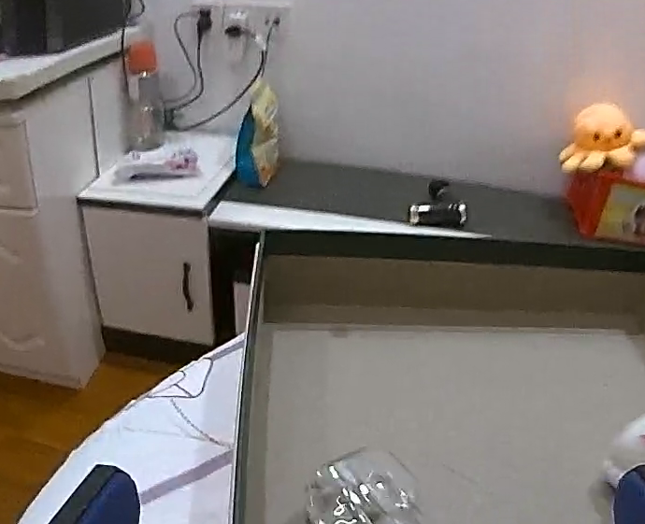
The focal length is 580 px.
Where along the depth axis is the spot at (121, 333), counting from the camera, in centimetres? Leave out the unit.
133.1
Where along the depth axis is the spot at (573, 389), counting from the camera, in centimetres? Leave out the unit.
31.9
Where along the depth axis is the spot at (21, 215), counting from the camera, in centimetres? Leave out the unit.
101.6
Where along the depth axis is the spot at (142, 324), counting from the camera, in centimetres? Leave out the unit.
130.7
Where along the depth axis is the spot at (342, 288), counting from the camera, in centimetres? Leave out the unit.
36.6
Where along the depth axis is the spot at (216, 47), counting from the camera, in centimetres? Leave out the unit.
131.9
